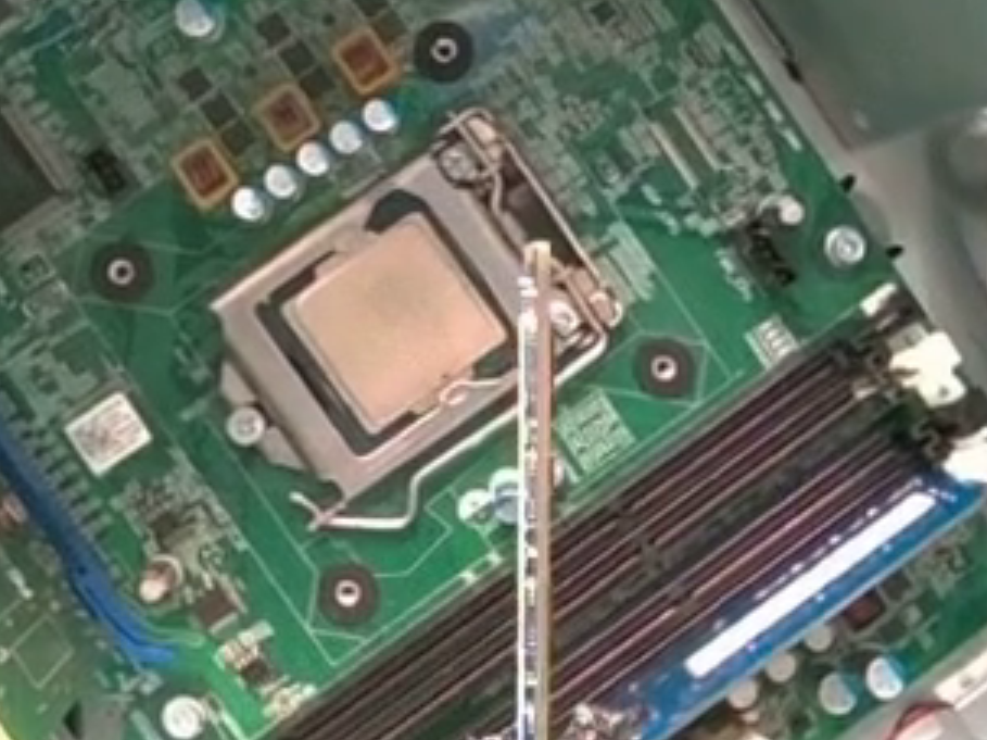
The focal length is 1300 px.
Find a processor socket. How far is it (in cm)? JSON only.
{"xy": [376, 334], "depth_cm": 24.5}
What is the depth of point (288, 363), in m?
0.245
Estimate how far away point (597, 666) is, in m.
0.243
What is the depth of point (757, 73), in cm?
25.7
